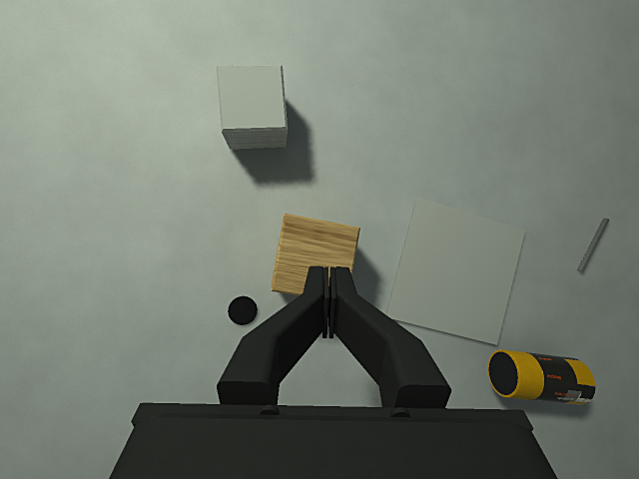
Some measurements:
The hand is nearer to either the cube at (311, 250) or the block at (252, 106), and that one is the cube.
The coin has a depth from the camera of 23 centimeters.
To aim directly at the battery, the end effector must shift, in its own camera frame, down.
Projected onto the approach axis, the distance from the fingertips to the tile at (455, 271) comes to 9 centimeters.
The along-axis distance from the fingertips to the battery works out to 3 centimeters.
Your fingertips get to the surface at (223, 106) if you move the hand 6 centimeters to the left, 6 centimeters up and 9 centimeters forward.
